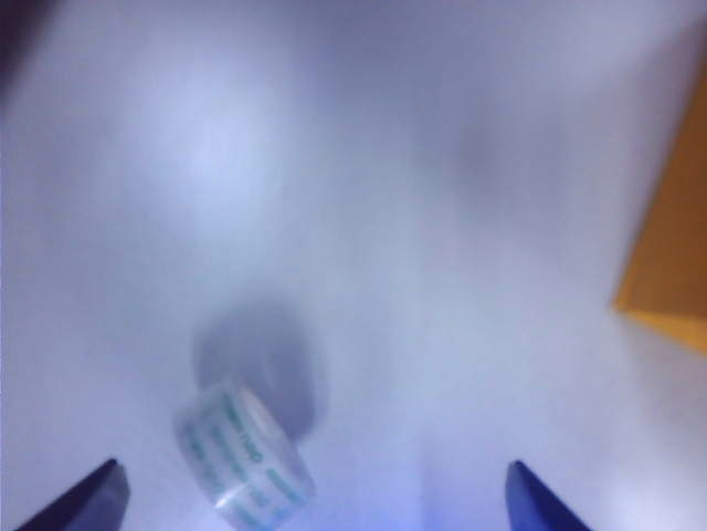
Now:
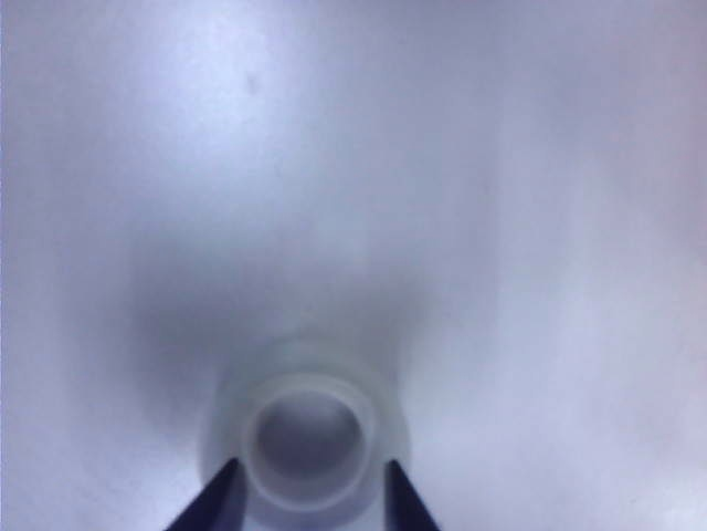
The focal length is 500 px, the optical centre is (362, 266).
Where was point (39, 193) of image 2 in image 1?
[142, 256]
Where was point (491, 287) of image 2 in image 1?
[449, 316]
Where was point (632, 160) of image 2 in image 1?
[543, 227]
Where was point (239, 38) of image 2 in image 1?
[276, 154]
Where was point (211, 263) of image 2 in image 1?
[255, 302]
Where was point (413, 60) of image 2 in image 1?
[390, 165]
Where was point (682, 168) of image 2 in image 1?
[579, 232]
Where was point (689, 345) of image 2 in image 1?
[596, 358]
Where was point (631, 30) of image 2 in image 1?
[536, 141]
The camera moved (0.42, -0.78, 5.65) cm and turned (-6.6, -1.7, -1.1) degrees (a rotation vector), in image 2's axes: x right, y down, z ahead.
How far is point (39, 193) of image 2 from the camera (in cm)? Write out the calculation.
Same point in image 1: (142, 256)
Lens distortion: small
Corrected for the turn = (142, 256) rotated by (6.6, 1.7, 1.1) degrees = (158, 194)
Parallax in x = 158 − 39 = 119 px
Pixels from centre = 158 − 362 = -204 px
Depth = (focal length × move right − pixels from centre × move ahead) ÷ parallax = (500 × 0.42 − (-204) × 5.65) ÷ 119 = (210 − (-1152.6)) ÷ 119 = 1362.6 ÷ 119 = 11.5 cm
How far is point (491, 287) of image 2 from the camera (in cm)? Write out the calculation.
Same point in image 1: (449, 316)
Lens distortion: small
Corrected for the turn = (449, 316) rotated by (6.6, 1.7, 1.1) degrees = (463, 260)
Parallax in x = 463 − 491 = -28 px
Pixels from centre = 463 − 362 = 101 px
Depth = (focal length × move right − pixels from centre × move ahead) ÷ parallax = (500 × 0.42 − 101 × 5.65) ÷ (-28) = (210 − 570.65) ÷ (-28) = -360.65 ÷ (-28) = 12.9 cm
